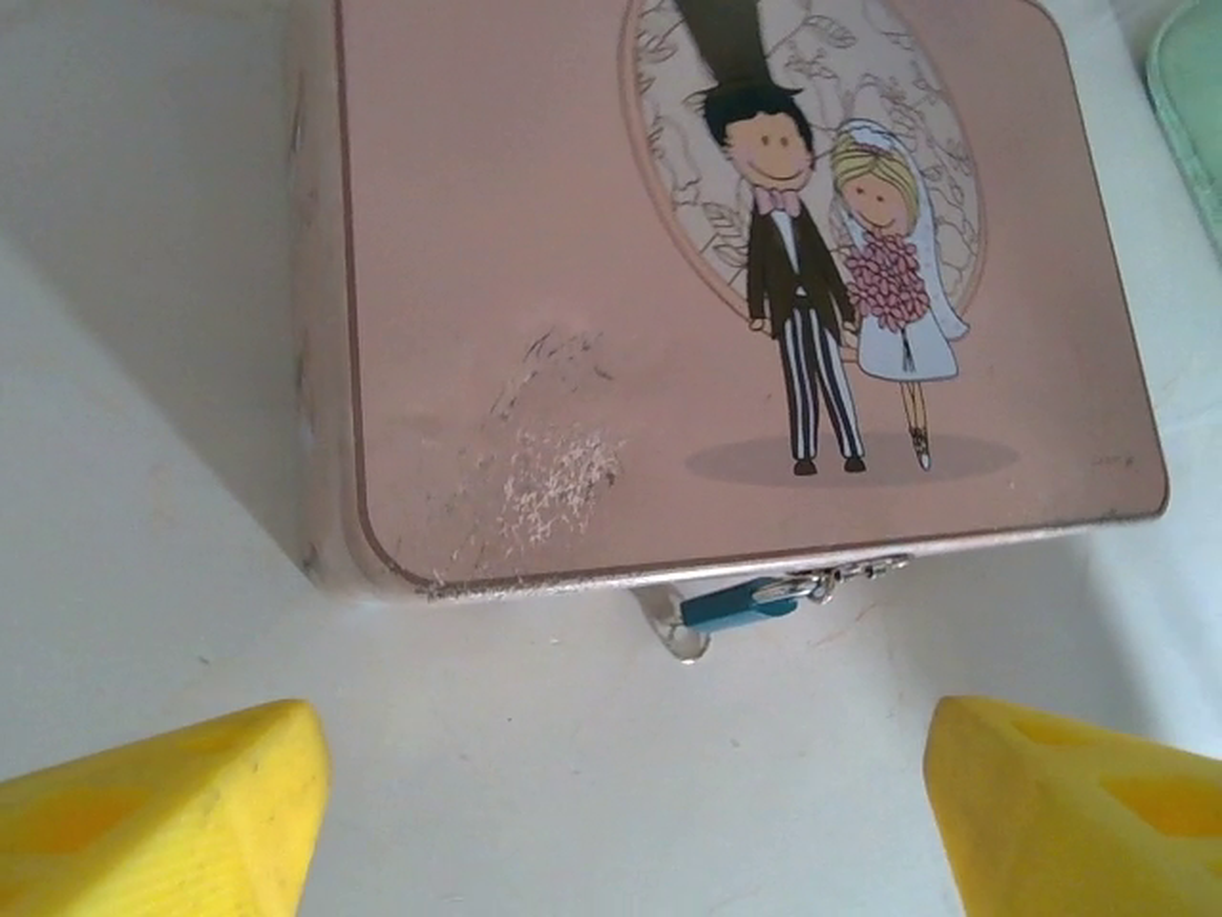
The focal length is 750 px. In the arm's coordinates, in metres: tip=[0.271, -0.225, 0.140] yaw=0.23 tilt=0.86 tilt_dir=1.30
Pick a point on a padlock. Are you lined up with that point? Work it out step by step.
Padlock: at (739, 608)
Going straight down, the gripper lands at: (399, 693)
Offset right in the picture: about 0.086 m
Offset up in the picture: about 0.023 m
Picture right, in the arm's axes = (cos(yaw), sin(yaw)) = (cos(0.23), sin(0.23)) = (0.974, 0.228)
Picture up, in the arm's axes = (-sin(yaw), cos(yaw)) = (-0.228, 0.974)
Move = offset right * picture right + offset up * picture up = 0.086 * (0.974, 0.228) + 0.023 * (-0.228, 0.974) = (0.079, 0.042) m
Target = tip + move = (0.271, -0.225) + (0.079, 0.042) = (0.350, -0.183) m
Length of the move = sqrt(0.079^2 + 0.042^2) = 0.089 m
Lined up (within 0.02 m)? 0.089 >= 0.02, so no
